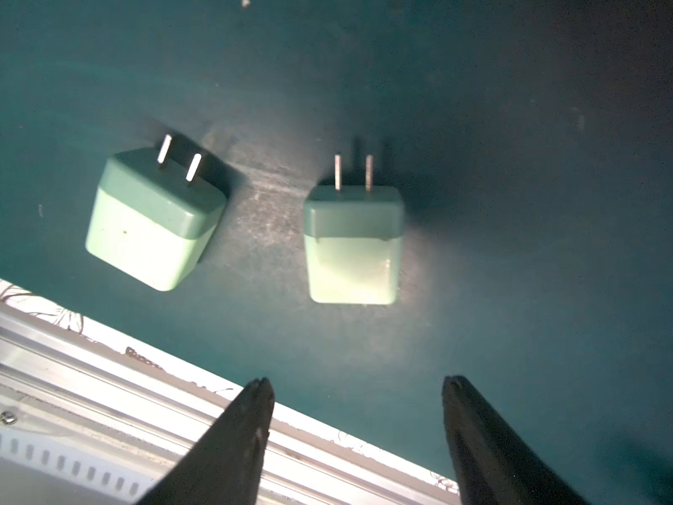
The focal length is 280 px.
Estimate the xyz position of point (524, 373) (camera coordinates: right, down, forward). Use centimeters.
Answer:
(11.4, 6.8, 16.7)

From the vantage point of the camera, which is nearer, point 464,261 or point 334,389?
point 464,261

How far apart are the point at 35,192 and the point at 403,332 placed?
20.2 centimetres

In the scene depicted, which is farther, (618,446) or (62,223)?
(618,446)

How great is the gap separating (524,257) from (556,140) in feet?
0.174

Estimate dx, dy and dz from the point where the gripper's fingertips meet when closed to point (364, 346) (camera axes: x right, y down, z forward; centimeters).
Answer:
(0.8, 0.2, 7.2)

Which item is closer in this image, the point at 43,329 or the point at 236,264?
the point at 236,264

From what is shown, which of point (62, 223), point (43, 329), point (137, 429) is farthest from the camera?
point (137, 429)

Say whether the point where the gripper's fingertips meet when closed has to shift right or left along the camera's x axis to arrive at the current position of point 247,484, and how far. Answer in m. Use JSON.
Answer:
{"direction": "left", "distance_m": 0.034}

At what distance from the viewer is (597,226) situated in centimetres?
13.3

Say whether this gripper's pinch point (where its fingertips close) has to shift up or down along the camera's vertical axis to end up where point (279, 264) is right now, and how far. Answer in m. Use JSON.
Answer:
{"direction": "up", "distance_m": 0.044}

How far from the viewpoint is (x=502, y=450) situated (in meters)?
0.065

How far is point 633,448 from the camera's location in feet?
0.602

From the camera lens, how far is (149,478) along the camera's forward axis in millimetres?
219

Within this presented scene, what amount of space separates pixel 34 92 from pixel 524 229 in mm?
234

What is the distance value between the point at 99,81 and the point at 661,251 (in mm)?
275

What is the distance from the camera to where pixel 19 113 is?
133 mm

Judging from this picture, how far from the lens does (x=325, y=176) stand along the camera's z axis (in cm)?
13.4

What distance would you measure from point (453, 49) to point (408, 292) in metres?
0.105

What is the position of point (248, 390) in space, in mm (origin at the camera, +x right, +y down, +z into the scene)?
(-26, 39, 87)

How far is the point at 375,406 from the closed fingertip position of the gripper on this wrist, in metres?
0.100

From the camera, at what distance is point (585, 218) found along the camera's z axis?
0.432ft

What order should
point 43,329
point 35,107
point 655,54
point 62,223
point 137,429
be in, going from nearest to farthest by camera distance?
1. point 655,54
2. point 35,107
3. point 62,223
4. point 43,329
5. point 137,429

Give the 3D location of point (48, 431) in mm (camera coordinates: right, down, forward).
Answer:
(-202, 117, 209)

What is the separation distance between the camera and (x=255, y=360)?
0.177m

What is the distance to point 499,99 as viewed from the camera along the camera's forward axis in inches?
4.59

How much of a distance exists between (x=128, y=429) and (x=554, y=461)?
297 millimetres
